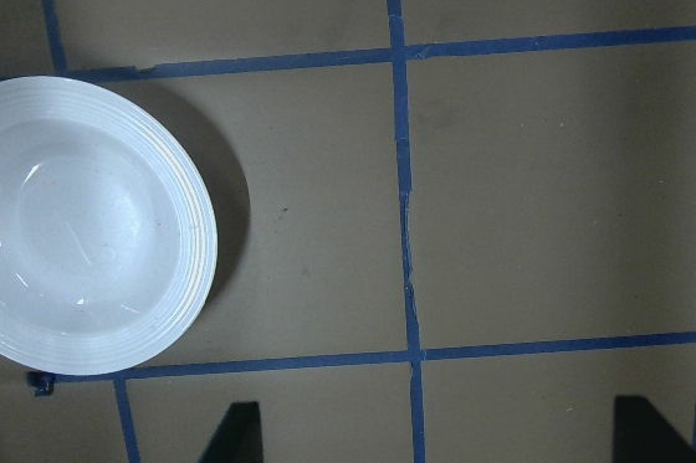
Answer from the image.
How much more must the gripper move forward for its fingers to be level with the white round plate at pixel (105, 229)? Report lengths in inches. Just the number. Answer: 11.0
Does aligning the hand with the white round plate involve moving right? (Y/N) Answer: N
